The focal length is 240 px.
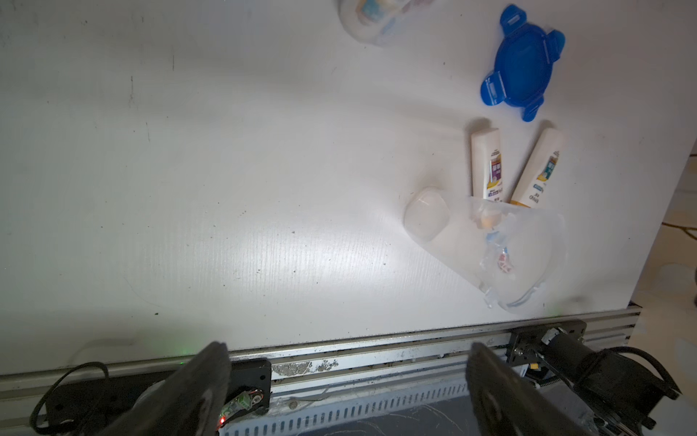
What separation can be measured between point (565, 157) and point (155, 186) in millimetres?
526

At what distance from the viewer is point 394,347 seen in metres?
0.352

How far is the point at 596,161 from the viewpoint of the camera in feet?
1.275

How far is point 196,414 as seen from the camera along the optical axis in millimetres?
80

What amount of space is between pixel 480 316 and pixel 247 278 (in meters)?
0.358

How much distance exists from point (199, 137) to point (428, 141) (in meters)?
0.242

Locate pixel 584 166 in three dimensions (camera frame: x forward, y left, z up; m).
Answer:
(0.382, -0.374, 0.075)

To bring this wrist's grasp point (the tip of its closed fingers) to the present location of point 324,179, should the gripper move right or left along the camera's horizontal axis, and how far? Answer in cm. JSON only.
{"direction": "left", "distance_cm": 2.5}

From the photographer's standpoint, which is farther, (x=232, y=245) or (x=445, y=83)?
(x=445, y=83)

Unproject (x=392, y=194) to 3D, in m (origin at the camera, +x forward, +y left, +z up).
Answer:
(0.292, -0.054, 0.025)

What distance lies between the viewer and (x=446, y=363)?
15.41 inches

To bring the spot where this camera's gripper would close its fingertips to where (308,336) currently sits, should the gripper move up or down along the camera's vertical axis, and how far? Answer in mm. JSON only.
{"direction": "down", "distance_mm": 89}

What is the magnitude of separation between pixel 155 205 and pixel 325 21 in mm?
225

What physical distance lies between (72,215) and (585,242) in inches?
27.36

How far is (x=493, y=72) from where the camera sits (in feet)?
0.967

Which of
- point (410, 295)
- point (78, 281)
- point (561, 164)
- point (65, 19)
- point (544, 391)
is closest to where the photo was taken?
point (65, 19)

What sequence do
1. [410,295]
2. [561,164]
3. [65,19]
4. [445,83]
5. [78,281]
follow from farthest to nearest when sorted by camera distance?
1. [561,164]
2. [410,295]
3. [445,83]
4. [78,281]
5. [65,19]

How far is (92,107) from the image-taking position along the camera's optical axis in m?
0.193

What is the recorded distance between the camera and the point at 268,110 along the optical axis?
0.231 m

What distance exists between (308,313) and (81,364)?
21.6 cm

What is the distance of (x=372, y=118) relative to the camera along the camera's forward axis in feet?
0.863

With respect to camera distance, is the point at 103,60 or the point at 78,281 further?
the point at 78,281

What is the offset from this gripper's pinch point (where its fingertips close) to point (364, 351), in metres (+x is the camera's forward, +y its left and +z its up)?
(0.241, -0.023, -0.123)

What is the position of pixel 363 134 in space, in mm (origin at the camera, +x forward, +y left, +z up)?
(264, -18, 84)

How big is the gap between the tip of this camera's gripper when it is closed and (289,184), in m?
0.188

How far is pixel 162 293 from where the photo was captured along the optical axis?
241mm

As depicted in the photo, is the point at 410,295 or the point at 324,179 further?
the point at 410,295
